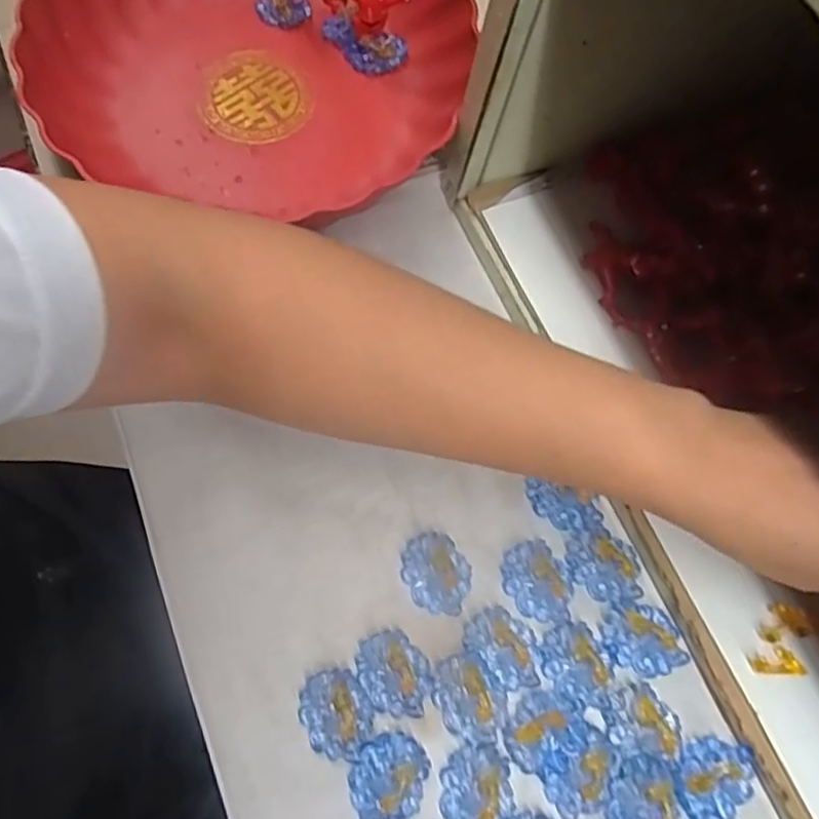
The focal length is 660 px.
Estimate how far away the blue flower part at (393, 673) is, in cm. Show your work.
Endpoints: (394, 629), (394, 716)
True span ≈ 3.9 cm
Apparent span = 716 − 629 = 87 px
Depth = focal length × true span / apparent span = 660 × 3.9 / 87 = 29.6 cm
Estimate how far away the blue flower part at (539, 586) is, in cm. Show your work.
Endpoints: (538, 539), (538, 621)
True span ≈ 3.9 cm
Apparent span = 621 − 539 = 82 px
Depth = focal length × true span / apparent span = 660 × 3.9 / 82 = 31.4 cm
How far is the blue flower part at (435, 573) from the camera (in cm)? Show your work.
Endpoints: (435, 531), (435, 613)
True span ≈ 3.9 cm
Apparent span = 613 − 531 = 82 px
Depth = focal length × true span / apparent span = 660 × 3.9 / 82 = 31.4 cm
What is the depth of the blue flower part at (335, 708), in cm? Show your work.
Endpoints: (335, 667), (335, 760)
True span ≈ 4.1 cm
Apparent span = 760 − 667 = 93 px
Depth = focal length × true span / apparent span = 660 × 4.1 / 93 = 29.1 cm
